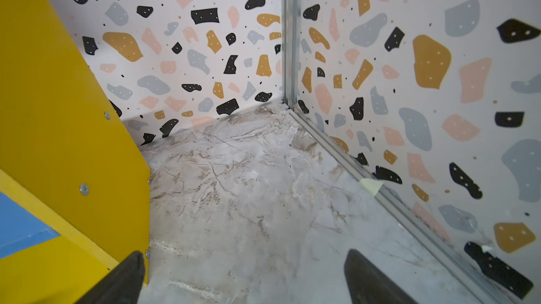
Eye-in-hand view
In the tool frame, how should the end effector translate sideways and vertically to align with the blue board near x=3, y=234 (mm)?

The gripper should go 180 millimeters left and 38 millimeters down.

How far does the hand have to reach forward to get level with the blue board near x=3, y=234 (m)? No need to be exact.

Roughly 0.05 meters ahead of the tips.

